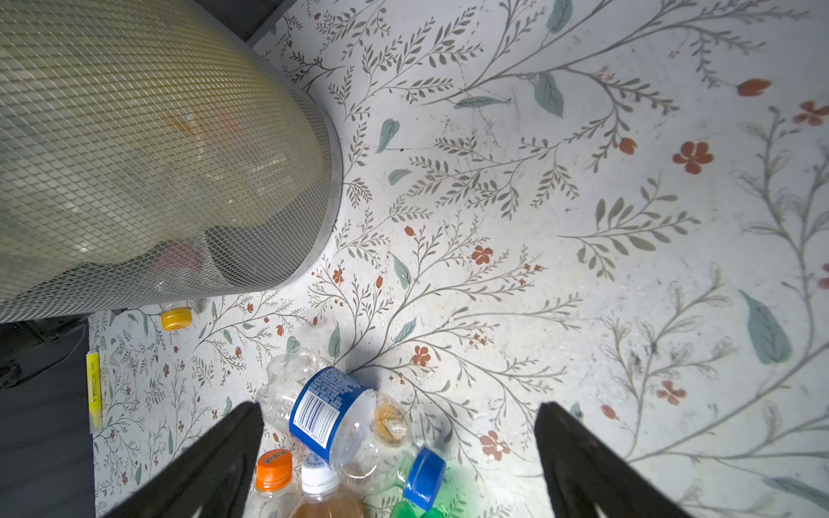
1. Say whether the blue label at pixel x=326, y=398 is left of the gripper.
Yes.
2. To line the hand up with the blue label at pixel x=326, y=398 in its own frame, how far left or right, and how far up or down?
Left 58 mm, down 99 mm.
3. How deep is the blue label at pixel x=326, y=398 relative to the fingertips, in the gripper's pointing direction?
Roughly 86 mm.
